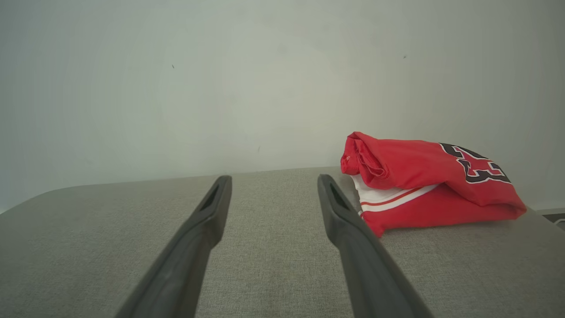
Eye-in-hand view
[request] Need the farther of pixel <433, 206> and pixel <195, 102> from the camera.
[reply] Pixel <195, 102>.
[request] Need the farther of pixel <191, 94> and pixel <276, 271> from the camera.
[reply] Pixel <191, 94>.
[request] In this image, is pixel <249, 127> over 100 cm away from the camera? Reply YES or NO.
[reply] NO.
